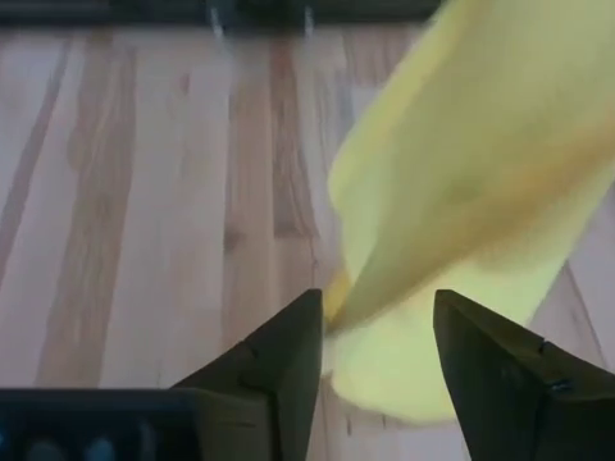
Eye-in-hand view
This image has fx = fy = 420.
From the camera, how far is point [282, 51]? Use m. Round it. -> The camera is 0.49m from point [282, 51].
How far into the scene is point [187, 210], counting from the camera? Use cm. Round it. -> Looks like 39cm.
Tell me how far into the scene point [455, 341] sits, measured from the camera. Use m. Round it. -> About 0.09m from the camera.
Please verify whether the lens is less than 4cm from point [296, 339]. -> no
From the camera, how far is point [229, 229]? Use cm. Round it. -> Roughly 38cm from the viewpoint.
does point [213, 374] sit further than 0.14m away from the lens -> no
